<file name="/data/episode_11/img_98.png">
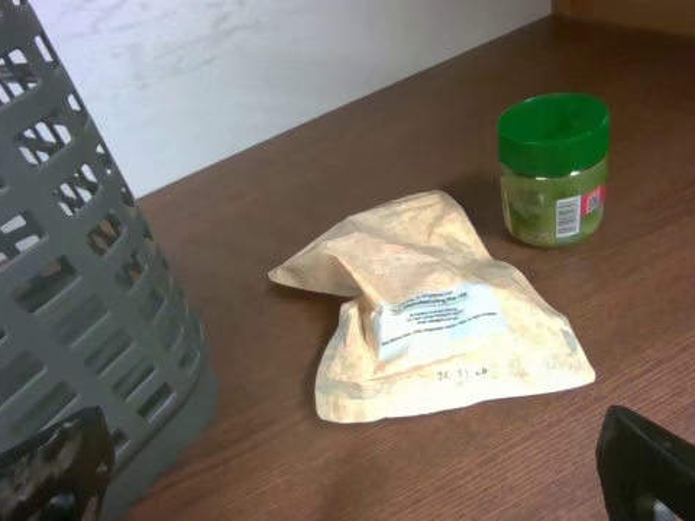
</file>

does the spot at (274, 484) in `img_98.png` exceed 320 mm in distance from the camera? nope
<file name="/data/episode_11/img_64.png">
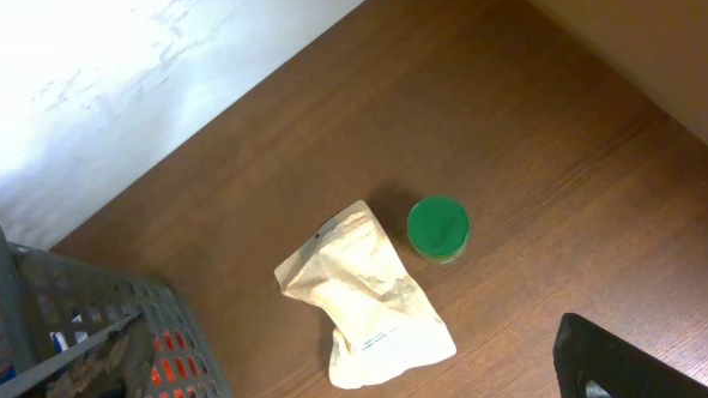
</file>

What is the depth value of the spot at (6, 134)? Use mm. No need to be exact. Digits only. 454
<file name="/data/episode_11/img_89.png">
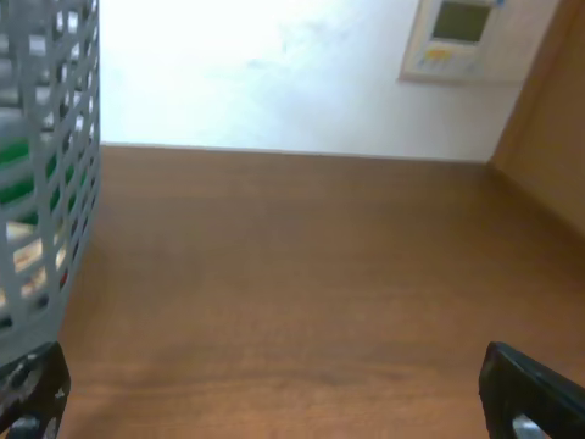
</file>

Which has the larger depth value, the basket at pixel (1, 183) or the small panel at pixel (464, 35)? small panel
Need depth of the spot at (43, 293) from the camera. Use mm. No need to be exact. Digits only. 253
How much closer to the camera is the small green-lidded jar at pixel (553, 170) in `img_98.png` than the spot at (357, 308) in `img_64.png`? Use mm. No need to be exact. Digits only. 167
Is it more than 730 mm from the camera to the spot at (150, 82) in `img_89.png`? nope
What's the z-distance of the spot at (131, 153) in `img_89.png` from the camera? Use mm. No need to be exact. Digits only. 568
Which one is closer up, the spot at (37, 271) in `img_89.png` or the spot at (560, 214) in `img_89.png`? spot at (37, 271) in `img_89.png`
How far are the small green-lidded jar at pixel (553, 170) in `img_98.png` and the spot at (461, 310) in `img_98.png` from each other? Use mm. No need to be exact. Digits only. 106
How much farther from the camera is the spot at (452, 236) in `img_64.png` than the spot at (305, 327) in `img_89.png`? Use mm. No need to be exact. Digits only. 66
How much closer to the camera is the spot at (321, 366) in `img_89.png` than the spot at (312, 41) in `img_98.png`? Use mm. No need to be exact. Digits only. 258
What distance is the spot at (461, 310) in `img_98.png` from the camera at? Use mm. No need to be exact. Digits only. 258
